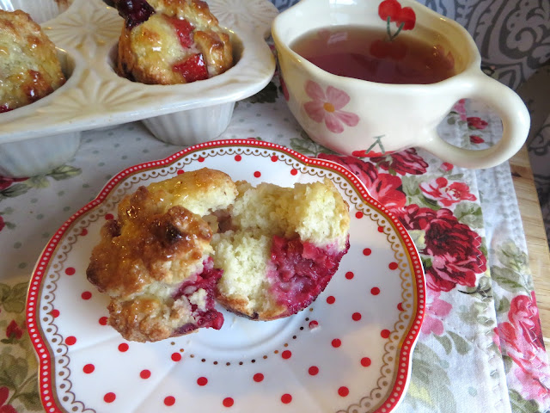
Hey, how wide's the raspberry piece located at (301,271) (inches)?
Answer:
1.1 inches
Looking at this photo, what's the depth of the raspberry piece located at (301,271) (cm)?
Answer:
23.1 centimetres
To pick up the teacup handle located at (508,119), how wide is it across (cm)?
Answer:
4.3 centimetres
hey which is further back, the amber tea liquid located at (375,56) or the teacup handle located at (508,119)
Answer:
the amber tea liquid
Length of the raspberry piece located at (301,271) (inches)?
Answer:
1.5 inches
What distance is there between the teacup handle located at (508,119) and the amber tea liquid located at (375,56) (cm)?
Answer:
8.3 centimetres
